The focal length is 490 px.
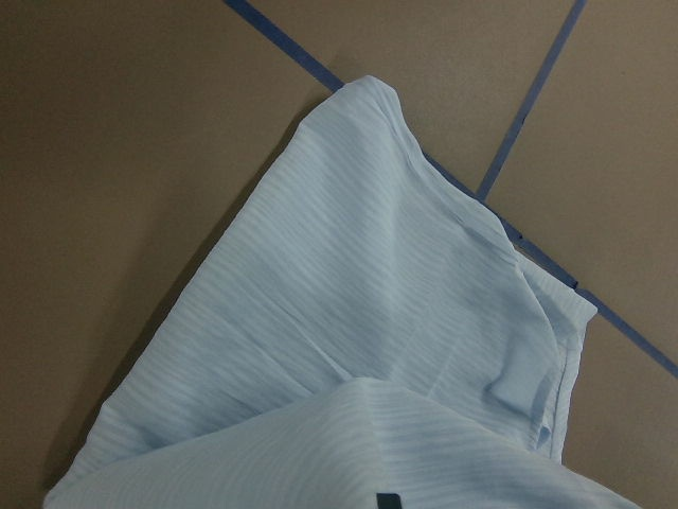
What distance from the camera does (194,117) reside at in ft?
0.952

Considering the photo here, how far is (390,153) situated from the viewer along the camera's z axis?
0.324 meters

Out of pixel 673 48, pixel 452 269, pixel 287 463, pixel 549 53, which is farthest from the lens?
pixel 673 48

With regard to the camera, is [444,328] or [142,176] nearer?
[142,176]

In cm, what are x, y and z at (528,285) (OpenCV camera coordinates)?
(14.4, 2.2, 37.7)

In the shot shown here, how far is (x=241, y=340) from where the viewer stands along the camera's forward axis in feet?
0.950

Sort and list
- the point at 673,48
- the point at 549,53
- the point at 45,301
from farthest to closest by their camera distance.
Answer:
the point at 673,48 > the point at 549,53 > the point at 45,301

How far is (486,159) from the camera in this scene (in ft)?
1.226

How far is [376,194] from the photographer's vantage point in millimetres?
319

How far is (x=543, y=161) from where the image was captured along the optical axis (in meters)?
0.397

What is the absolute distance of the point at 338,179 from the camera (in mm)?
313

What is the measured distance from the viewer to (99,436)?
26.8cm

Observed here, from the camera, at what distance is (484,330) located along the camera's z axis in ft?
1.199

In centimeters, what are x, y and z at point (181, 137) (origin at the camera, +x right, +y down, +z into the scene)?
(-9.2, -7.0, 28.8)

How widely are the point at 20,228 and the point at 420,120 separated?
0.256 metres

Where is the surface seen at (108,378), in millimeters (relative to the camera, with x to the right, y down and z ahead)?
(-129, 68, 276)

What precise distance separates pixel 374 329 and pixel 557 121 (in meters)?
0.237

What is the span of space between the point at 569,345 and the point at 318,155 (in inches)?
10.52

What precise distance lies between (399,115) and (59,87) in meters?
0.199

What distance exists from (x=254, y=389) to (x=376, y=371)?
80 millimetres

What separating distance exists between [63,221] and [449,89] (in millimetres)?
268

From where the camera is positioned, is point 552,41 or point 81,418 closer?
point 81,418

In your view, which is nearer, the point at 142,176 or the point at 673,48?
the point at 142,176
